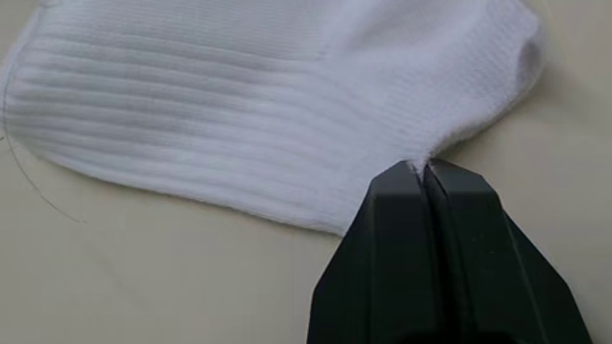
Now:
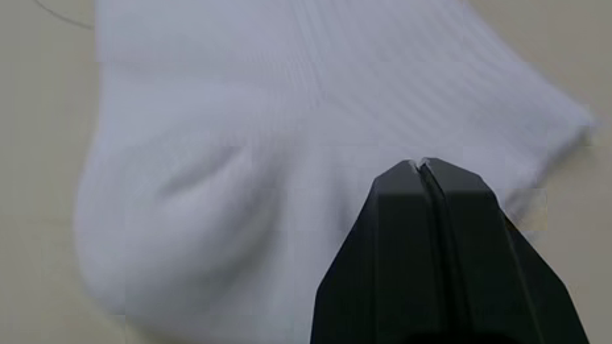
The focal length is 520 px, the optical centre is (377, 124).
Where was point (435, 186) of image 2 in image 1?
on the gripper
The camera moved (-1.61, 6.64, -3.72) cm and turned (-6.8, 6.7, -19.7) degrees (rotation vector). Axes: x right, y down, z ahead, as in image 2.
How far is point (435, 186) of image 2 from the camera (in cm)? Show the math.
Same point in image 1: it moves with the camera, so can't triangulate
Depth: about 8.4 cm
